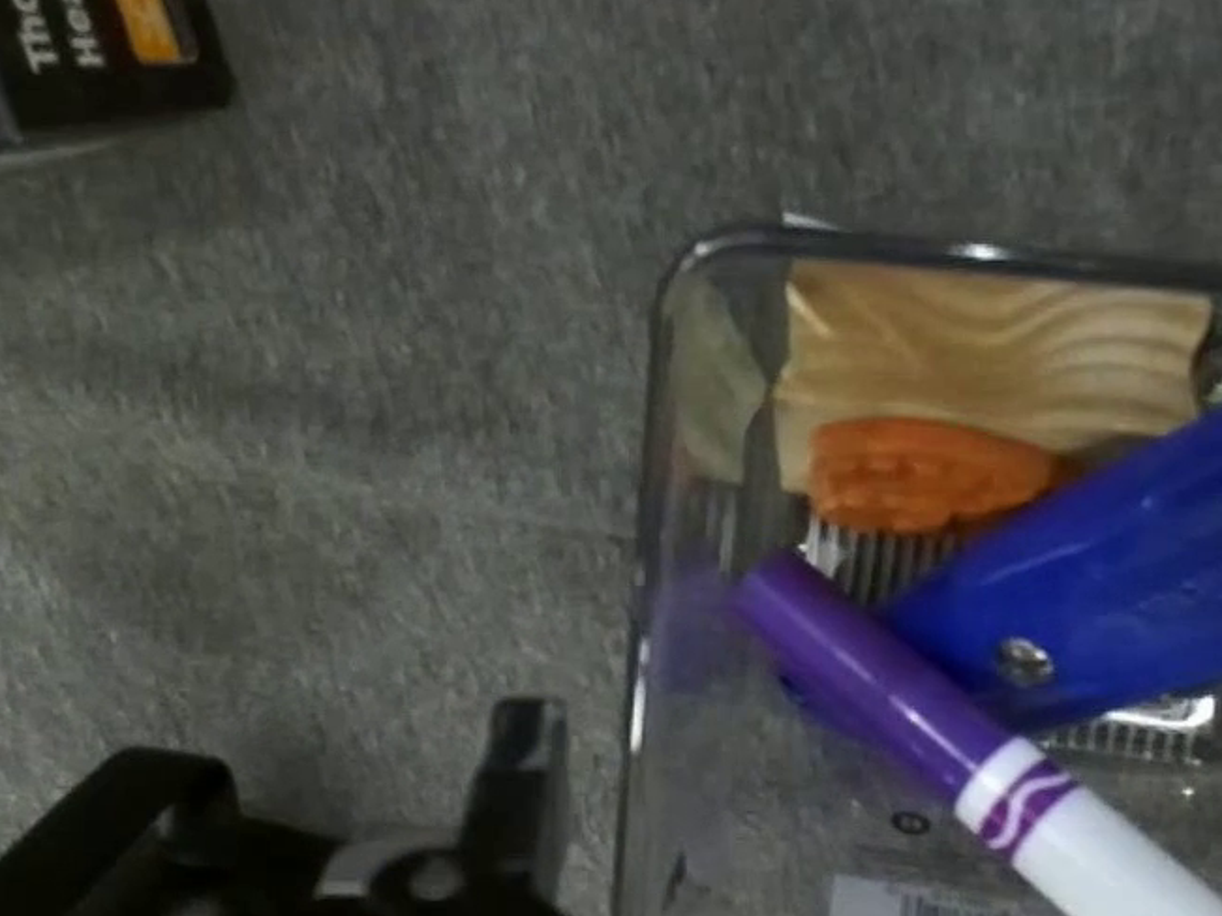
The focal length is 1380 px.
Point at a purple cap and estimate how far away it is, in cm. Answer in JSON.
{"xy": [875, 687], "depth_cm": 18.6}
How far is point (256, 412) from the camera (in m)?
0.25
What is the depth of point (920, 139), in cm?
21.0
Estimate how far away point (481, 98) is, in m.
0.22
